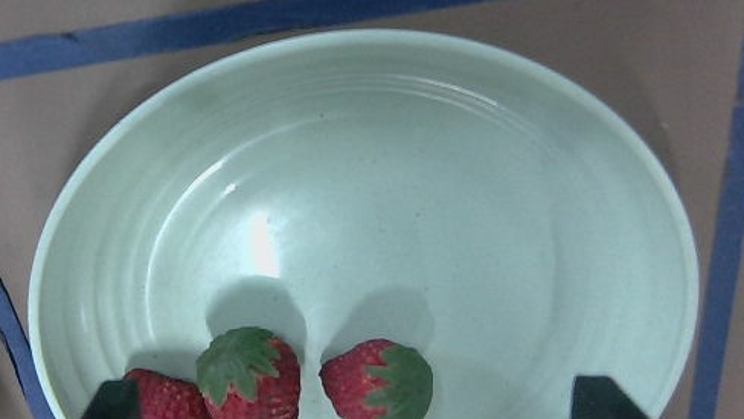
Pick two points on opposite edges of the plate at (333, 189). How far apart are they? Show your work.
Physical span ≈ 19.0 cm
Opposite edges: (31, 300), (695, 300)
Apparent span = 695 − 31 = 664 px
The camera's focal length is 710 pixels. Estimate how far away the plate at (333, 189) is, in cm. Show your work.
Distance = focal length × physical span / apparent span = 710 × 19.0 / 664 = 20.3 cm
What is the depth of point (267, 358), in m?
0.220
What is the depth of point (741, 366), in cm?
25.2
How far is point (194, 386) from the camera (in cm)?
23.8
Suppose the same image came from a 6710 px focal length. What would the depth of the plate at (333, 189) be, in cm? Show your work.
Distance = focal length × physical span / apparent span = 6710 × 19.0 / 664 = 192.0 cm
